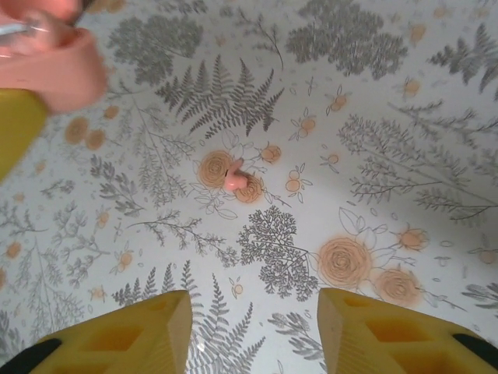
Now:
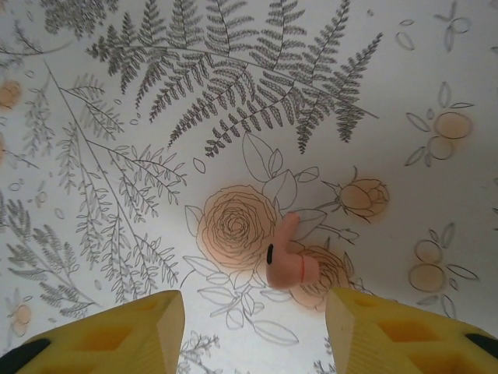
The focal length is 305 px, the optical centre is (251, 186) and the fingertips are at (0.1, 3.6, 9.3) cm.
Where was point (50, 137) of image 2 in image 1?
[130, 131]
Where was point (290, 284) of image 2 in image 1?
[234, 189]
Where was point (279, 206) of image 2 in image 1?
[235, 159]
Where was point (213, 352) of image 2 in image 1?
[198, 226]
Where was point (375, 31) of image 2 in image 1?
[281, 87]
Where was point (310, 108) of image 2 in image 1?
[252, 118]
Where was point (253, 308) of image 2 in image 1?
[218, 204]
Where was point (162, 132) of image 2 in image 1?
[186, 128]
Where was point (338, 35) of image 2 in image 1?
[267, 88]
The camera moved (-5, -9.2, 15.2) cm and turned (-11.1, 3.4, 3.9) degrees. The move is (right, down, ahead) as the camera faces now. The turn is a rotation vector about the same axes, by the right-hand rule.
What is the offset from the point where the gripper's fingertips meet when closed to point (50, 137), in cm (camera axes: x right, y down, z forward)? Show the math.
Match in image 1: (130, 131)
Lens distortion: small
Corrected for the turn = (130, 131) rotated by (11.1, -3.4, -3.9) degrees = (95, 74)
Disparity in y = 74 - 137 = -63 px
Pixels from centre = 74 - 186 = -112 px
Depth = (focal length * move down - pixels from centre * move ahead) / disparity = (305 * (-9.2) - (-112) * 15.2) / (-63) = (-2806 - (-1702.4)) / (-63) = -1103.6 / (-63) = 17.5 cm
Right of the camera = (x - centre x) * depth / focal length = (50 - 251) * 17.5 / 305 = -11.5 cm
Down from the camera = (y - centre y) * depth / focal length = (137 - 186) * 17.5 / 305 = -2.8 cm
Offset = (right, down, depth) - fingertips = (-11.5, -2.8, 17.5) - (0.1, 3.6, 9.3) = (-11.6, -6.4, 8.2) cm
Between the fingers? no
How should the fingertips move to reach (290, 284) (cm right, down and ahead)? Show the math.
Match in image 1: (234, 189)
Lens distortion: small
Corrected for the turn = (234, 189) rotated by (11.1, -3.4, -3.9) degrees = (213, 131)
Disparity in y = 131 - 284 = -153 px
Pixels from centre = 131 - 186 = -55 px
Depth = (focal length * move down - pixels from centre * move ahead) / disparity = (305 * (-9.2) - (-55) * 15.2) / (-153) = (-2806 - (-836)) / (-153) = -1970 / (-153) = 12.9 cm
Right of the camera = (x - centre x) * depth / focal length = (290 - 251) * 12.9 / 305 = 1.6 cm
Down from the camera = (y - centre y) * depth / focal length = (284 - 186) * 12.9 / 305 = 4.1 cm
Offset = (right, down, depth) - fingertips = (1.6, 4.1, 12.9) - (0.1, 3.6, 9.3) = (1.5, 0.5, 3.6) cm
Between the fingers? no
